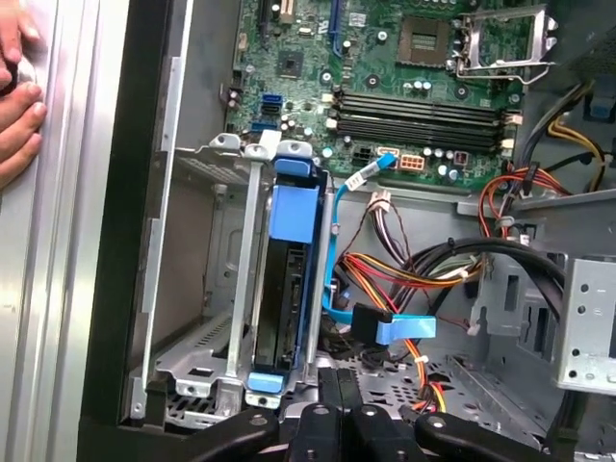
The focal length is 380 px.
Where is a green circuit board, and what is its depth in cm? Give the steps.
Location: (287, 58)
Edges: (234, 81), (521, 98)
Size in the image = √((521 - 234)² + (98 - 81)²) = 288 px
Physical size ≈ 24.2 cm
Distance = focal length × physical size / size in the image = 380 × 24.2 / 288 = 31.9 cm
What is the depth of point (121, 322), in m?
0.173
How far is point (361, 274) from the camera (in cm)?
28.1
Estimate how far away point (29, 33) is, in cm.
34.4
